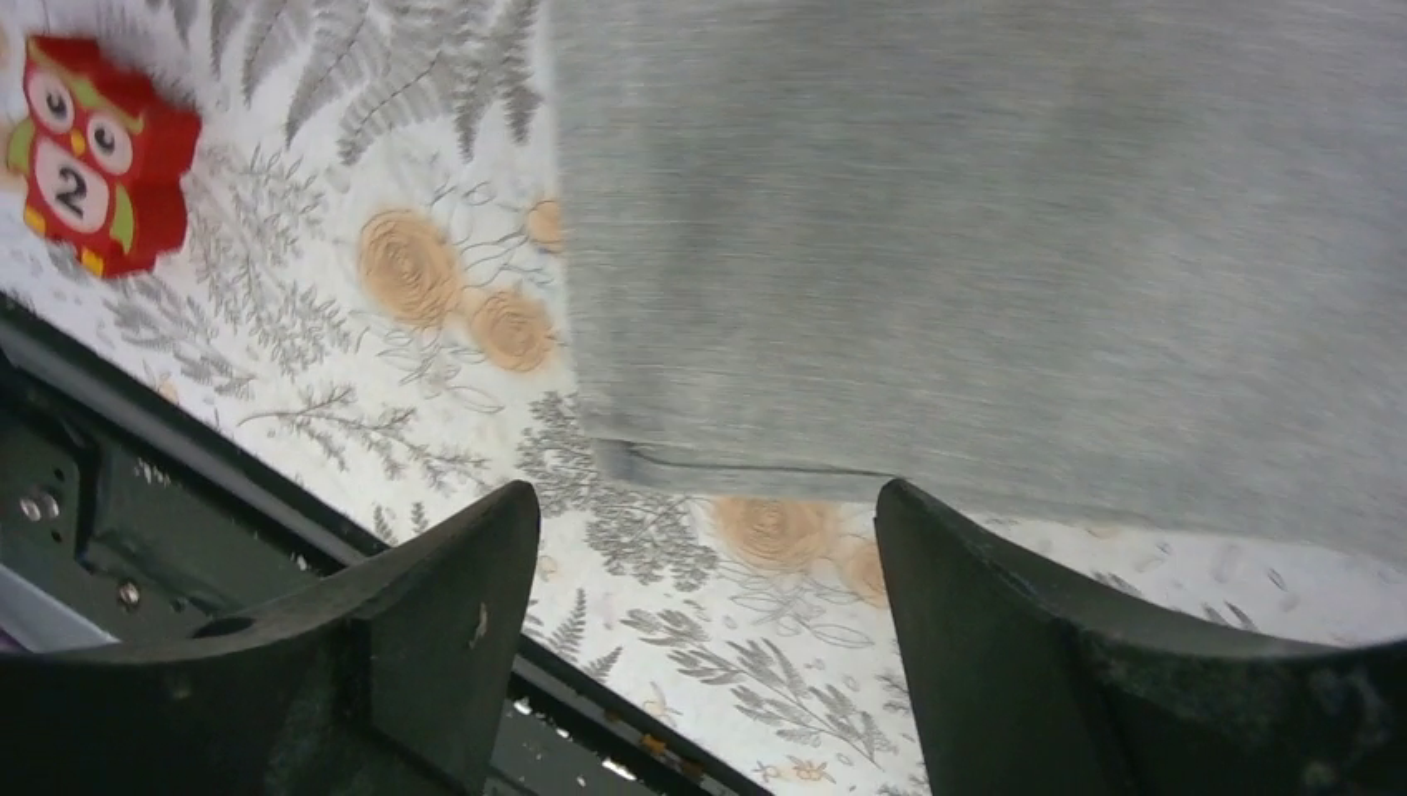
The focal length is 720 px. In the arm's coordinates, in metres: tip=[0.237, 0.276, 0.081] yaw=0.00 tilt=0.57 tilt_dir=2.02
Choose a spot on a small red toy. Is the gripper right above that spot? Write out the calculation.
Small red toy: at (100, 153)
Going straight down, the gripper lands at: (777, 380)
Error right in the image ≈ -0.222 m
Error up in the image ≈ 0.066 m
Image right, in the arm's axes = (cos(yaw), sin(yaw)) = (cos(0.00), sin(0.00)) = (1.000, 0.000)
Image up, in the arm's axes = (-sin(yaw), cos(yaw)) = (0.000, 1.000)
Move = error right × image right + error up × image up = -0.222 × (1.000, 0.000) + 0.066 × (0.000, 1.000) = (-0.222, 0.066) m
Target = tip + move = (0.237, 0.276) + (-0.222, 0.066) = (0.015, 0.342) m
Distance to move = √((-0.222)² + 0.066²) = 0.232 m
Lined up (within 0.02 m)? 0.232 ≥ 0.02, so no
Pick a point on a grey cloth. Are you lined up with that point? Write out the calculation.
Grey cloth: at (989, 236)
Going straight down, the gripper lands at: (777, 380)
Error right in the image ≈ 0.055 m
Error up in the image ≈ 0.044 m
Image right, in the arm's axes = (cos(yaw), sin(yaw)) = (cos(0.00), sin(0.00)) = (1.000, 0.000)
Image up, in the arm's axes = (-sin(yaw), cos(yaw)) = (0.000, 1.000)
Move = error right × image right + error up × image up = 0.055 × (1.000, 0.000) + 0.044 × (0.000, 1.000) = (0.055, 0.044) m
Target = tip + move = (0.237, 0.276) + (0.055, 0.044) = (0.292, 0.320) m
Distance to move = √(0.055² + 0.044²) = 0.070 m
Lined up (within 0.02 m)? 0.070 ≥ 0.02, so no
